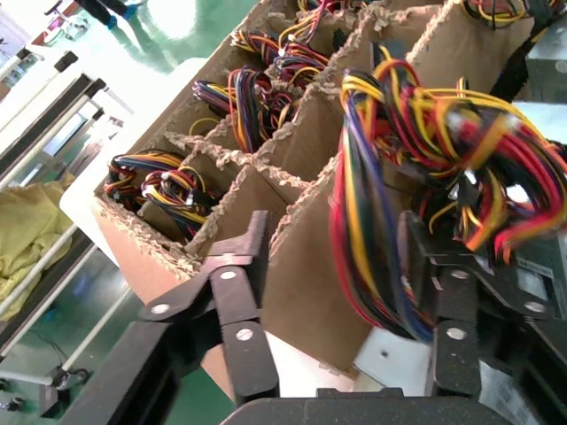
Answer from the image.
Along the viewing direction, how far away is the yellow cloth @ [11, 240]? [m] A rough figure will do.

~1.51 m

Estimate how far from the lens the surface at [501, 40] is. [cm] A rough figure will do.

~31 cm

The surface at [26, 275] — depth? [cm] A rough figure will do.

~151 cm

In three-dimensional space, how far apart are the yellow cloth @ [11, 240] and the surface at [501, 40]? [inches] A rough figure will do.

~68 in

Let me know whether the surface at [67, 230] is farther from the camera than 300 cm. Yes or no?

No

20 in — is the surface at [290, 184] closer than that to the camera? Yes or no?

Yes

